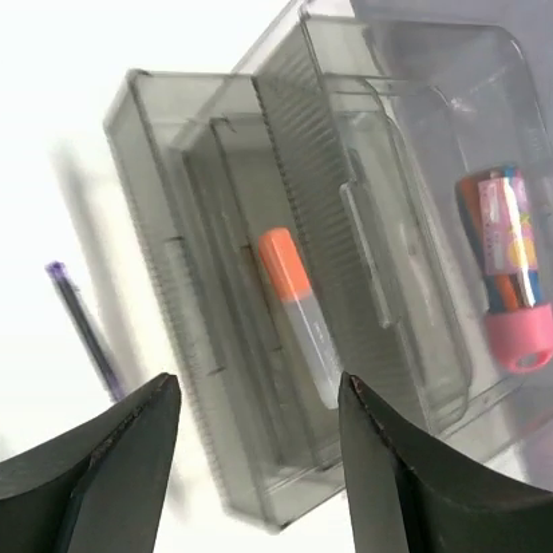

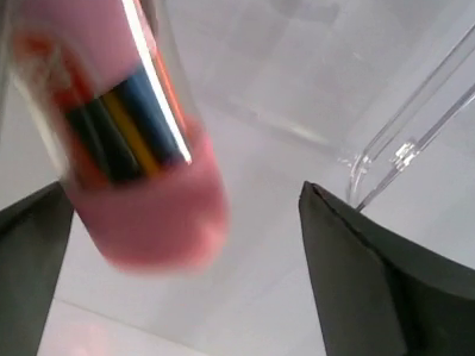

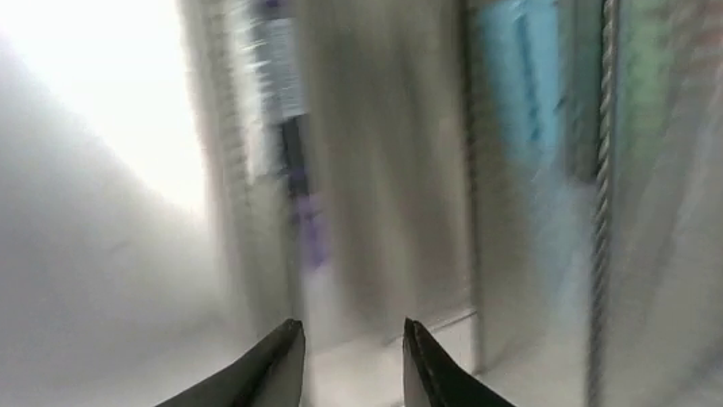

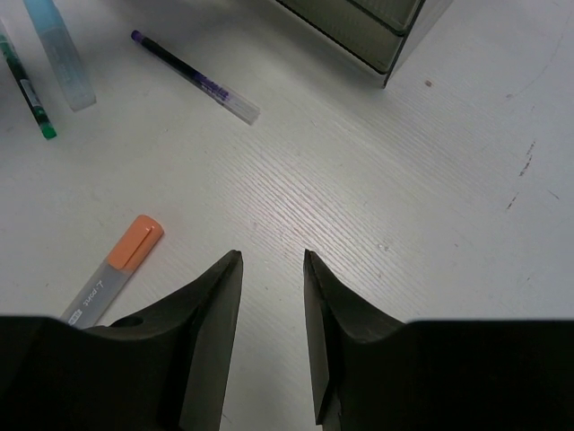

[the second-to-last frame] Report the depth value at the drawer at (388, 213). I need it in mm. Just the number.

223

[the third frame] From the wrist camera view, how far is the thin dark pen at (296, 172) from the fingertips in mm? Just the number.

78

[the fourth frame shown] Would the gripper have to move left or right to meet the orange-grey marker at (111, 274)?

left

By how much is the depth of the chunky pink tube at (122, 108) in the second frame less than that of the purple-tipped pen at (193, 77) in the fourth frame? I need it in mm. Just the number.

196

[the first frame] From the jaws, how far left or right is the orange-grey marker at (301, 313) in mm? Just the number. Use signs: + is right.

19

